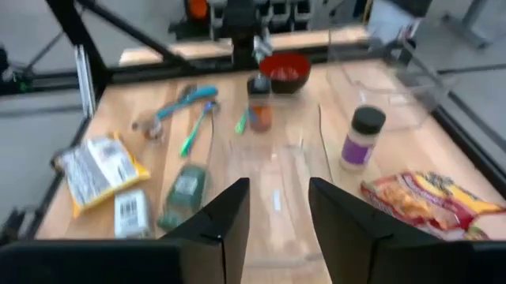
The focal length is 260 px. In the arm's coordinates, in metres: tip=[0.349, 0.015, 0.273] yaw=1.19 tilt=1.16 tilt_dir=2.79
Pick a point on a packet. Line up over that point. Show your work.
Packet: at (103, 170)
Going straight down, the gripper lands: below the image
Error right in the image ~ -0.279 m
Error up in the image ~ 0.206 m
Image right, in the arm's axes = (cos(yaw), sin(yaw)) = (cos(1.19), sin(1.19)) = (0.372, 0.928)
Image up, in the arm's axes = (-sin(yaw), cos(yaw)) = (-0.928, 0.372)
Move = error right * image right + error up * image up = -0.279 * (0.372, 0.928) + 0.206 * (-0.928, 0.372) = (-0.295, -0.182) m
Target = tip + move = (0.349, 0.015) + (-0.295, -0.182) = (0.054, -0.167) m
Distance to move = sqrt((-0.295)**2 + (-0.182)**2) = 0.347 m
Lined up already (within 0.02 m)? 0.347 >= 0.02, so no
